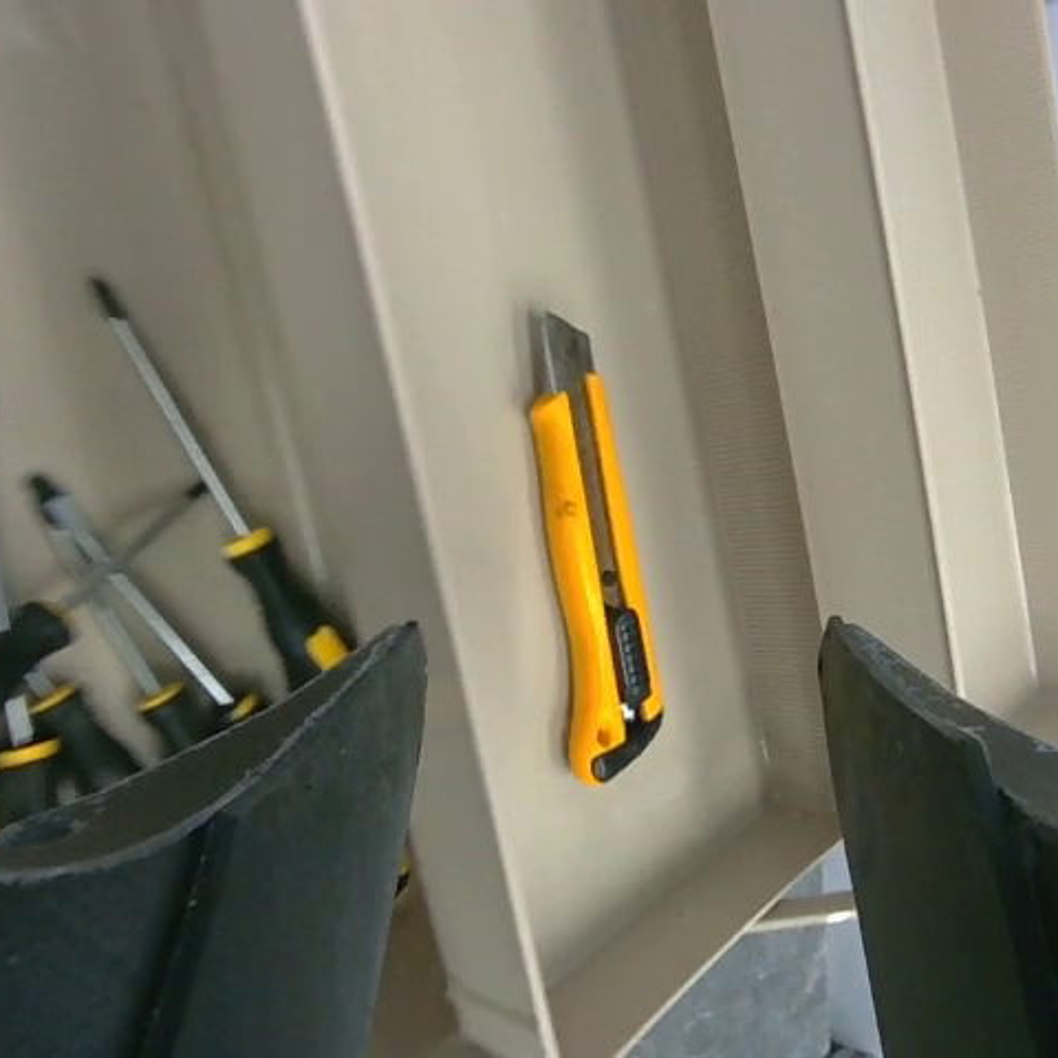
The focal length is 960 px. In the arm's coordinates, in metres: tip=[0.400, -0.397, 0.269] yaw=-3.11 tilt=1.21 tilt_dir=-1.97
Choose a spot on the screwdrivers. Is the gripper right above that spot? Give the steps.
Screwdrivers: pixel (18, 706)
Going straight down, the gripper lands at: (85, 659)
Error right in the picture ≈ -0.020 m
Error up in the picture ≈ -0.014 m
Picture right, in the arm's axes = (cos(yaw), sin(yaw)) = (cos(-3.11), sin(-3.11)) = (-1.000, -0.032)
Picture up, in the arm's axes = (-sin(yaw), cos(yaw)) = (0.032, -1.000)
Move = error right × picture right + error up × picture up = -0.020 × (-1.000, -0.032) + (-0.014) × (0.032, -1.000) = (0.020, 0.015) m
Target = tip + move = (0.400, -0.397) + (0.020, 0.015) = (0.420, -0.382) m
Distance to move = √(0.020² + 0.015²) = 0.025 m
Lined up (within 0.02 m)? 0.025 ≥ 0.02, so no
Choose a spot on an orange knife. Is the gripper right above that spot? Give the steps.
Orange knife: pixel (594, 580)
Going straight down, the gripper lands at: (85, 659)
Error right in the picture ≈ 0.098 m
Error up in the picture ≈ 0.023 m
Picture right, in the arm's axes = (cos(yaw), sin(yaw)) = (cos(-3.11), sin(-3.11)) = (-1.000, -0.032)
Picture up, in the arm's axes = (-sin(yaw), cos(yaw)) = (0.032, -1.000)
Move = error right × picture right + error up × picture up = 0.098 × (-1.000, -0.032) + 0.023 × (0.032, -1.000) = (-0.097, -0.026) m
Target = tip + move = (0.400, -0.397) + (-0.097, -0.026) = (0.303, -0.423) m
Distance to move = √((-0.097)² + (-0.026)²) = 0.100 m
Lined up (within 0.02 m)? 0.100 ≥ 0.02, so no
